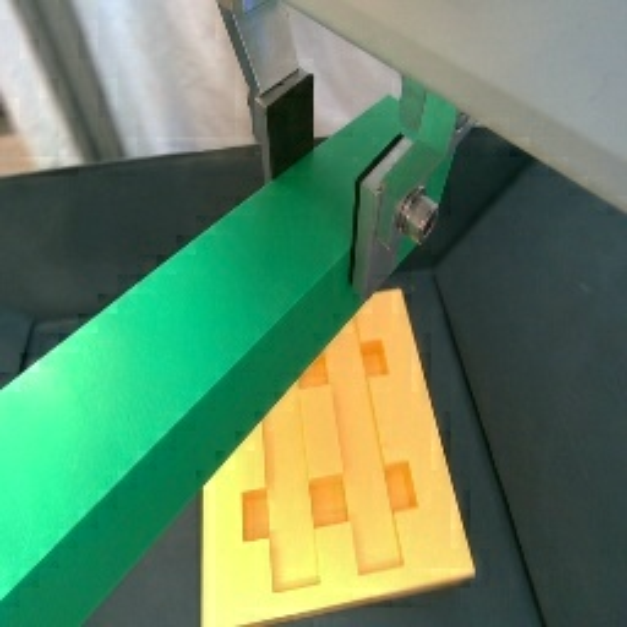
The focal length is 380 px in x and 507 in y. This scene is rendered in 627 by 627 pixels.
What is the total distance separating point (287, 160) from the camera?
15.8 centimetres

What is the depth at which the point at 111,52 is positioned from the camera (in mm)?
456

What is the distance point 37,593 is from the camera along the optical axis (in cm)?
8.7

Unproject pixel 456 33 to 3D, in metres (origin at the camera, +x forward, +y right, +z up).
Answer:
(0.063, 0.025, 0.035)

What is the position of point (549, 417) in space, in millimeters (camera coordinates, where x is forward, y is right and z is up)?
(375, 241, -78)

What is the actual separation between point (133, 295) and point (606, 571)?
0.404 meters

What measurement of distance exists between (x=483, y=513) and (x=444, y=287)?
210 millimetres

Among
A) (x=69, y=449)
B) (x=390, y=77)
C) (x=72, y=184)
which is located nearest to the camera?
(x=69, y=449)

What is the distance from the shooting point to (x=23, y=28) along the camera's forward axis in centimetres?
37.4

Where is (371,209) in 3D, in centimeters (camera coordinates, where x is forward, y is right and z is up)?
(12.2, 2.1, 2.5)

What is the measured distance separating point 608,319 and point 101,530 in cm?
42.7

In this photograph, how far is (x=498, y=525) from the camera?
38.8 cm

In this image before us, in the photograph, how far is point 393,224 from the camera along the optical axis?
0.128m

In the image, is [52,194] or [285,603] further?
[52,194]

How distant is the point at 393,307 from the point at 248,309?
33.6 centimetres

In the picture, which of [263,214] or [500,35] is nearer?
[500,35]

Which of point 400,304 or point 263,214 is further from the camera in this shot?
point 400,304

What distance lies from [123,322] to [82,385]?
1.8 centimetres

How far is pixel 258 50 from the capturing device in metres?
0.133

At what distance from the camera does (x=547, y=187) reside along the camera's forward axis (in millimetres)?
427

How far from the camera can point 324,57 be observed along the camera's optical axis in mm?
504

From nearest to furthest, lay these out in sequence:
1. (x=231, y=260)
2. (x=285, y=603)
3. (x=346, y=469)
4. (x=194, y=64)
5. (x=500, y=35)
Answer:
(x=500, y=35) → (x=231, y=260) → (x=285, y=603) → (x=346, y=469) → (x=194, y=64)

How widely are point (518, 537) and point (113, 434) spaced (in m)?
0.411
